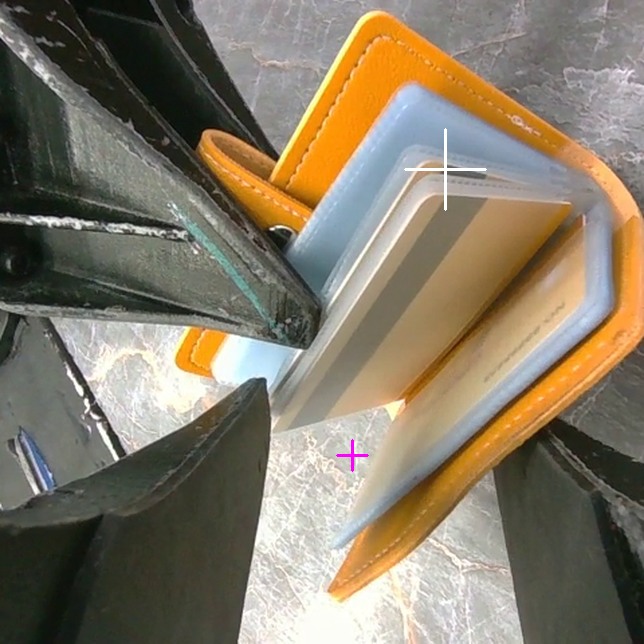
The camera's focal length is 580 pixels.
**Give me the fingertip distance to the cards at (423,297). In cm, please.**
3.6

